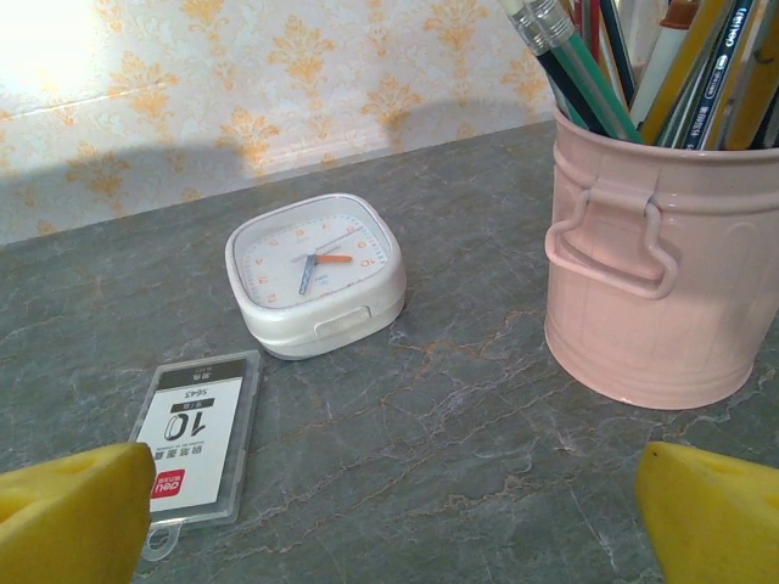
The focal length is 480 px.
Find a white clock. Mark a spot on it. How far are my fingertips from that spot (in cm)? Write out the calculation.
Where the fingertips would meet: pixel (396, 466), depth ~ 9.3 cm
White clock: pixel (314, 267), depth ~ 26.0 cm
Ahead = object depth - fingertip depth = 26.0 - 9.3 = 16.7 cm
Right of the fingertips ~ -4.4 cm
Down from the fingertips ~ -4.7 cm
Distance = sqrt(ahead**2 + right**2 + down**2) = sqrt(16.7**2 + (-4.4)**2 + (-4.7)**2) = 17.9 cm
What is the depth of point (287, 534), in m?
0.182
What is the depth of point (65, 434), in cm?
23.9
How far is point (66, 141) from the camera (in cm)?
42.5
